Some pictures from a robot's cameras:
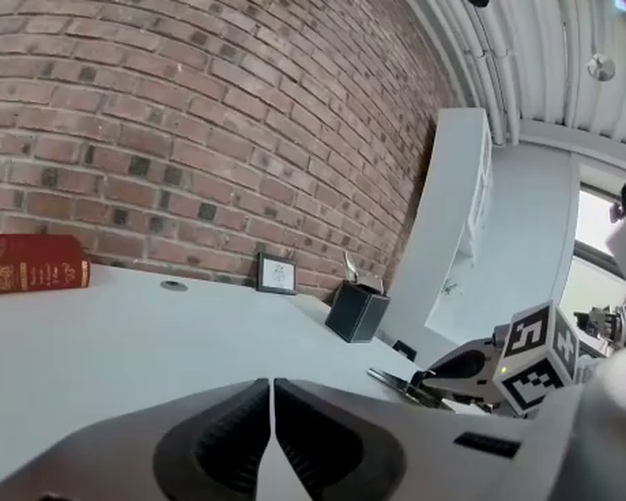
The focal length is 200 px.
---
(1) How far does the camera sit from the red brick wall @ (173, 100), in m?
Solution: 0.342 m
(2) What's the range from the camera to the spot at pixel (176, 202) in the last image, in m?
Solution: 0.400 m
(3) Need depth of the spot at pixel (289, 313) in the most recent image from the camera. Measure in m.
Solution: 0.461 m
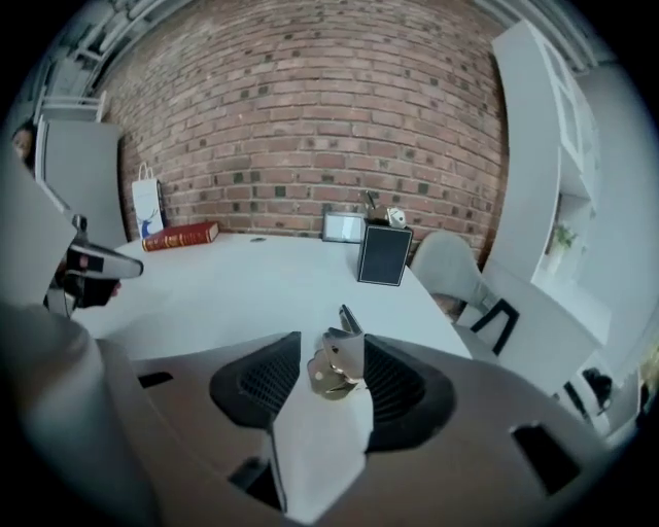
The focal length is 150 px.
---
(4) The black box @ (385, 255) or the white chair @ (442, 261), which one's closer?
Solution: the black box
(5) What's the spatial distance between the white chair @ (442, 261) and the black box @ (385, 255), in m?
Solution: 0.452 m
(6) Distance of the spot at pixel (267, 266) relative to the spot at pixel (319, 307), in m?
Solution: 0.185 m
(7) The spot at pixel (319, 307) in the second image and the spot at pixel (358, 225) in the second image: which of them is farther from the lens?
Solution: the spot at pixel (358, 225) in the second image
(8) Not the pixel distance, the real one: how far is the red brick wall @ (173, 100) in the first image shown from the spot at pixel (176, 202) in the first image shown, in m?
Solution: 0.234 m
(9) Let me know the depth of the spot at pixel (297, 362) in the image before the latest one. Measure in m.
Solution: 0.277 m
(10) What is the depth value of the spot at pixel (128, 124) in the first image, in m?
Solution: 0.293 m
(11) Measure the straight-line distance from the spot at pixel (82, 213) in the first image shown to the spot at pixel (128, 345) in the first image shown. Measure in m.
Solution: 0.342 m
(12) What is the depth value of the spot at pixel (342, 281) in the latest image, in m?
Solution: 0.307 m
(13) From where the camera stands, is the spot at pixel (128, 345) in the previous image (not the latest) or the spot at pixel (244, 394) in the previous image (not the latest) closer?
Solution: the spot at pixel (244, 394) in the previous image (not the latest)
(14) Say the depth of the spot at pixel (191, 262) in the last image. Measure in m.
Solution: 0.329 m
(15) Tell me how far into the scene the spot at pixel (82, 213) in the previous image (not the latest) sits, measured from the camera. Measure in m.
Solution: 0.262 m
